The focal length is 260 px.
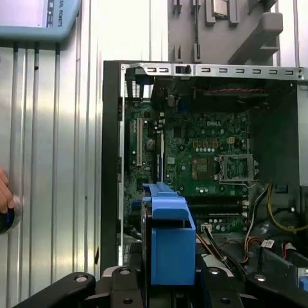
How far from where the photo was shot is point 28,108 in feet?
1.569

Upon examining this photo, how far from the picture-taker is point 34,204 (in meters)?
0.467

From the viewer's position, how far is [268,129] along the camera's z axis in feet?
1.379

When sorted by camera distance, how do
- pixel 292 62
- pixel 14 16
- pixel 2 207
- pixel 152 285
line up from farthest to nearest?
pixel 292 62 → pixel 14 16 → pixel 2 207 → pixel 152 285

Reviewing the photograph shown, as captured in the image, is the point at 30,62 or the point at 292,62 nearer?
the point at 30,62

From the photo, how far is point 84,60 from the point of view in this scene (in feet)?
1.616

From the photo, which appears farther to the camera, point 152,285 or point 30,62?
point 30,62

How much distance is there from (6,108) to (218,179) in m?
0.420

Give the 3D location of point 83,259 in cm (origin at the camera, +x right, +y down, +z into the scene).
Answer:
(-13.2, 19.5, 46.6)

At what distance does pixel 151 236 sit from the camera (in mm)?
121

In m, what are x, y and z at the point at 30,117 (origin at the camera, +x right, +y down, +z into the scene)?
(-0.235, -0.070, 0.477)

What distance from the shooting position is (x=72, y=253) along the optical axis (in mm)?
465

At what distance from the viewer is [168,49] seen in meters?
0.499

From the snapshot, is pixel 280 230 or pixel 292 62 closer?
pixel 280 230

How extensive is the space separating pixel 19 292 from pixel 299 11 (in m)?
0.780

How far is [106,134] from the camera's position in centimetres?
30.7

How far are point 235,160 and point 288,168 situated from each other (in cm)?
12.1

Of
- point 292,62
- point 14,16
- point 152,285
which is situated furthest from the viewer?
point 292,62

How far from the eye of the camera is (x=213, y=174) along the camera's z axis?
1.548ft

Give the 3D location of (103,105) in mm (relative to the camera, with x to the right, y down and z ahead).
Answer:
(-61, -60, 309)

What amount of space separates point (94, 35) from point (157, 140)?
0.263 meters

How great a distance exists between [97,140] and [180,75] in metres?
0.227
